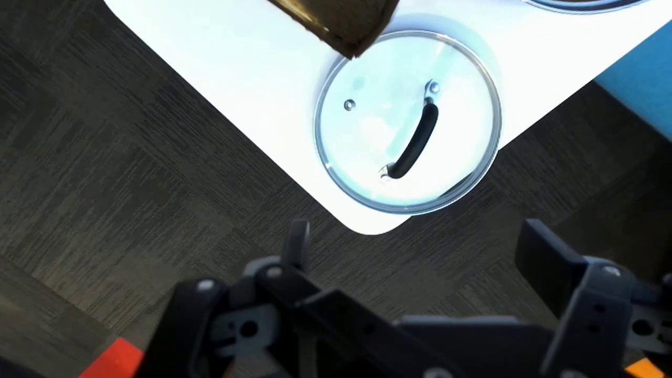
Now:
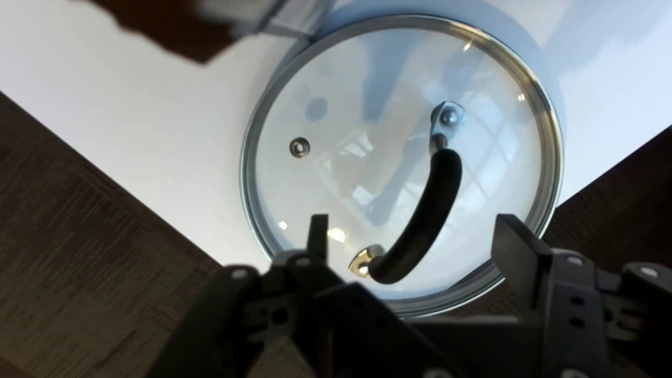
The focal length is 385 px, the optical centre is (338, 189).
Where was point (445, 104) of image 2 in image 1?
[432, 80]
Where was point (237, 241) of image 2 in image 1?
[307, 163]
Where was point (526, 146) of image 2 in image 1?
[481, 106]
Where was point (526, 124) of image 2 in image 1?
[481, 89]
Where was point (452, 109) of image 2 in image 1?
[436, 83]
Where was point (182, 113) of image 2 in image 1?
[281, 84]
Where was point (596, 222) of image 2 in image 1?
[580, 192]
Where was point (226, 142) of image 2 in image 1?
[305, 101]
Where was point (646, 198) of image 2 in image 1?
[624, 171]
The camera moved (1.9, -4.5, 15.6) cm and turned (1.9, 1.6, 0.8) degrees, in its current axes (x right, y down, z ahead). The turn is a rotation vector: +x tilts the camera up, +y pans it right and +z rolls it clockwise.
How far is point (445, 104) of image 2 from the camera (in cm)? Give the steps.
In image 1: (432, 80)
Lens distortion: small
Without the rotation = (432, 80) rotated by (-1.9, -1.6, -0.8) degrees = (418, 93)
Shift in x = 418 − 445 = -27 px
Pixels from centre = 418 − 338 = 80 px
Depth = (focal length × move right − pixels from centre × move ahead) / shift = (385 × 1.9 − 80 × 15.6) / (-27) = (731.5 − 1248) / (-27) = -516.5 / (-27) = 19.1 cm
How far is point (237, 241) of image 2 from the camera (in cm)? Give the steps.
In image 1: (307, 163)
Lens distortion: small
Without the rotation = (307, 163) rotated by (-1.9, -1.6, -0.8) degrees = (296, 176)
Shift in y = 176 − 241 = -65 px
Pixels from centre = 176 − 189 = -13 px
Depth = (focal length × move down − pixels from centre × move ahead) / shift = (385 × (-4.5) − (-13) × 15.6) / (-65) = (-1732.5 − (-202.8)) / (-65) = -1529.7 / (-65) = 23.5 cm
